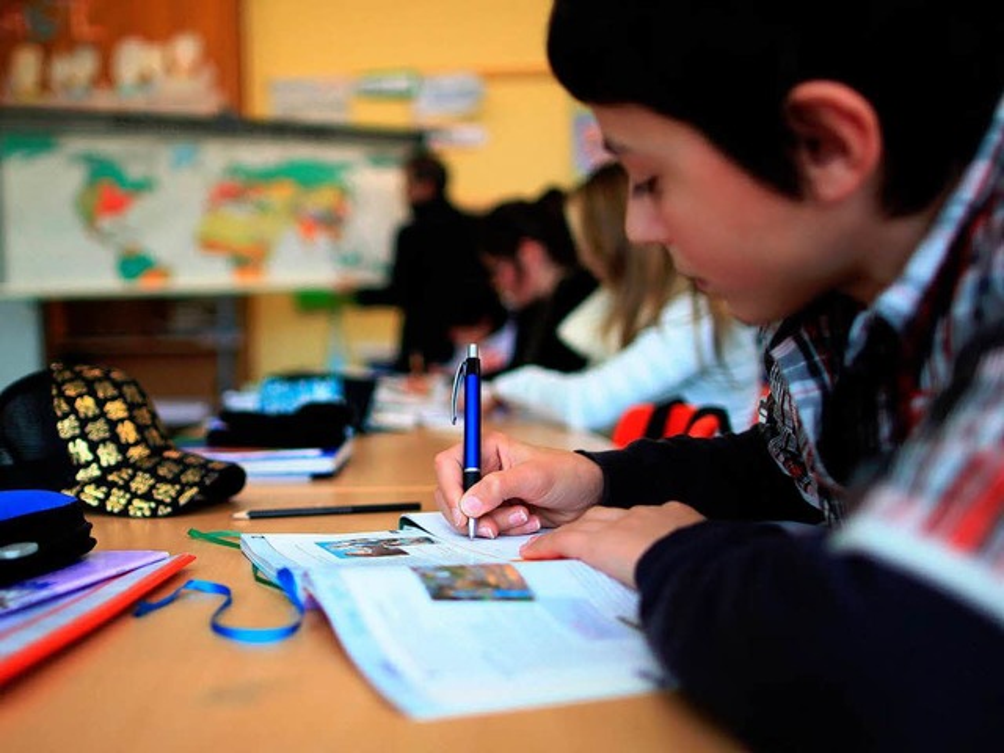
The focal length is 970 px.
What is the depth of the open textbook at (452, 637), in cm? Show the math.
Edges: (242, 537), (665, 681)
True size across the view: about 27.3 cm
Size in pixels = sqrt((665 - 242)^2 + (681 - 537)^2) = 447 px
Depth = focal length * true size / size in pixels = 970 * 27.3 / 447 = 59.2 cm
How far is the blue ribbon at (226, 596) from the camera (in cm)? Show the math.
Edges: (135, 616), (300, 597)
True size across the view: about 11.7 cm
Size in pixels = sqrt((300 - 135)^2 + (616 - 597)^2) = 166 px
Depth = focal length * true size / size in pixels = 970 * 11.7 / 166 = 68.4 cm
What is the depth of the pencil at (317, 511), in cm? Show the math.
Edges: (233, 516), (421, 505)
True size across the view: about 20.3 cm
Size in pixels = sqrt((421 - 233)^2 + (516 - 505)^2) = 188 px
Depth = focal length * true size / size in pixels = 970 * 20.3 / 188 = 104.7 cm
